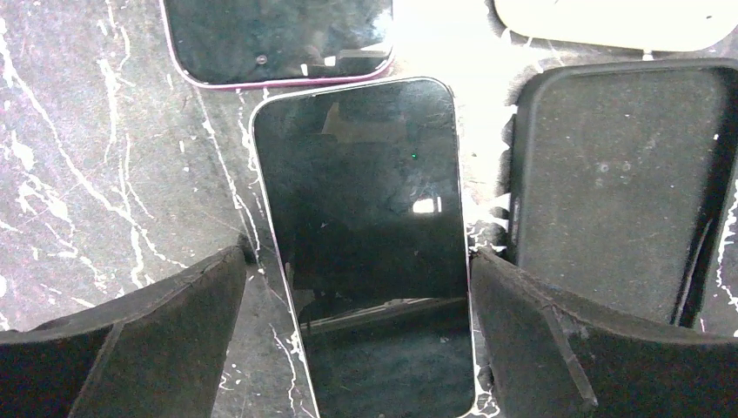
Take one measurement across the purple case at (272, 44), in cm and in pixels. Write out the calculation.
Physical size ~ 7.0 cm
Opposite edges: (168, 44), (392, 44)
Size in pixels = 392 - 168 = 224 px
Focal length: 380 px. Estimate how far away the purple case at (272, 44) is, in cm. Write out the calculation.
Depth = focal length * physical size / size in pixels = 380 * 7.0 / 224 = 11.9 cm
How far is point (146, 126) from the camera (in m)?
0.133
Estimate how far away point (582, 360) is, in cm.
7.4
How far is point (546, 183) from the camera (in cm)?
14.0
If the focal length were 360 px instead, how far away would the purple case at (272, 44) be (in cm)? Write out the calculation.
Depth = focal length * physical size / size in pixels = 360 * 7.0 / 224 = 11.2 cm
